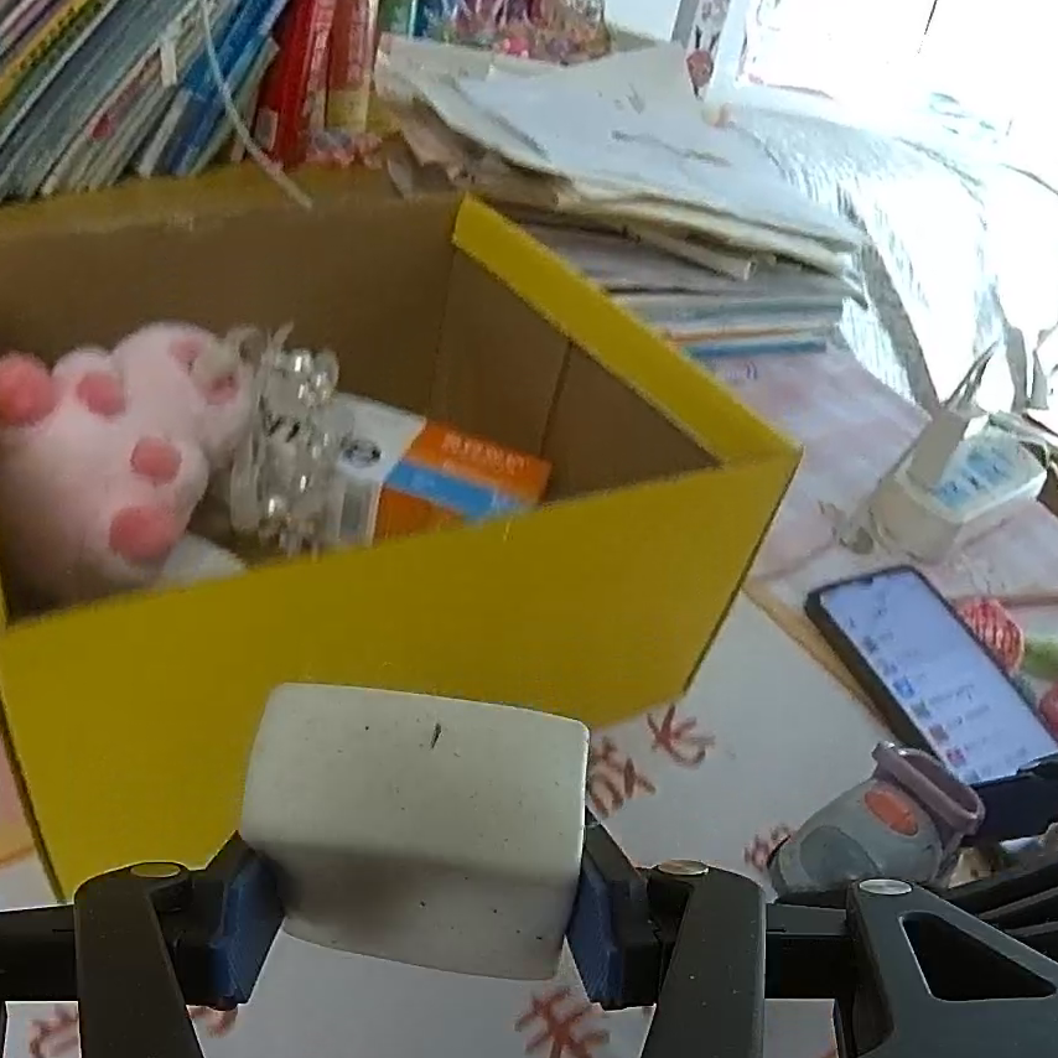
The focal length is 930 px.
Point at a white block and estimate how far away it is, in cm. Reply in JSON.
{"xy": [425, 829], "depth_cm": 12.1}
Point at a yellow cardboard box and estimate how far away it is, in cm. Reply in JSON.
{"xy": [375, 655], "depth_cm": 23.6}
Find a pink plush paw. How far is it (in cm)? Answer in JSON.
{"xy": [115, 445], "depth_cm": 27.9}
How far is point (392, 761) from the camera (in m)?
0.127
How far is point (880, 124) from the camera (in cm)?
124.9
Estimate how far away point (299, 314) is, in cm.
39.7
